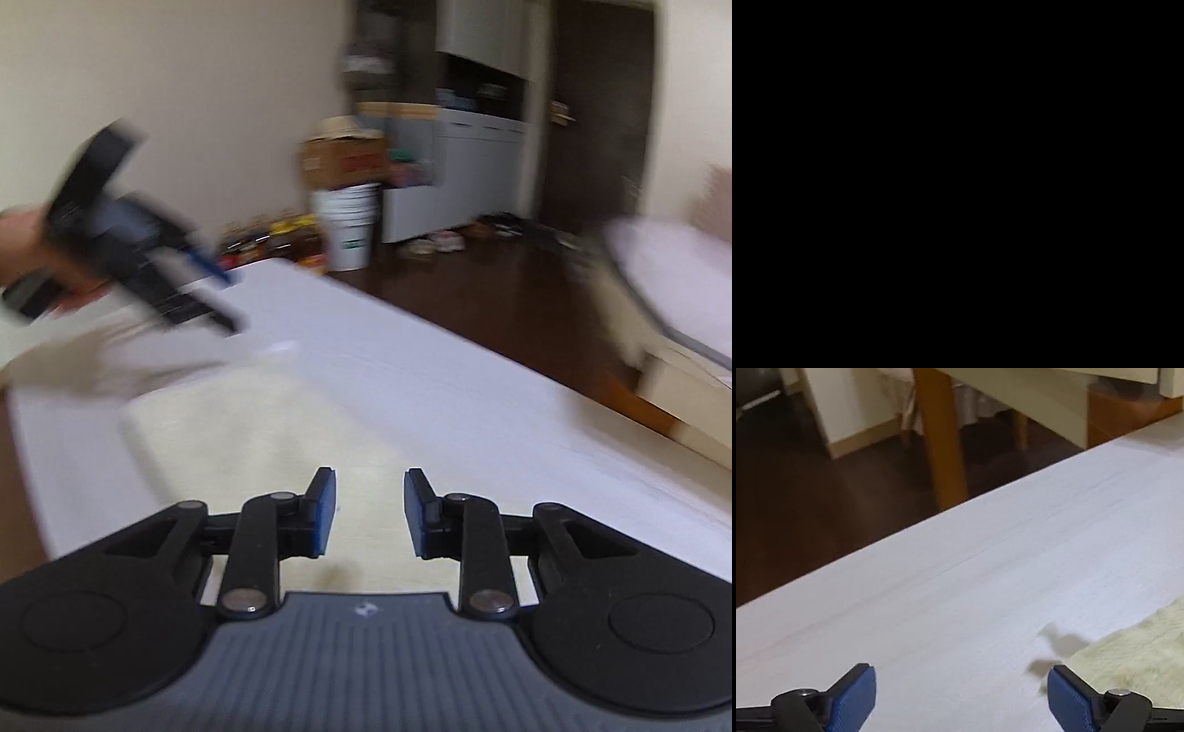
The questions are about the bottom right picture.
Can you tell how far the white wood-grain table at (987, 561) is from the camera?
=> roughly 27.3 cm
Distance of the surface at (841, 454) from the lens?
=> roughly 183.4 cm
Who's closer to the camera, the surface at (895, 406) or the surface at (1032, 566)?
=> the surface at (1032, 566)
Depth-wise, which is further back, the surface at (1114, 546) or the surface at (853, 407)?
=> the surface at (853, 407)
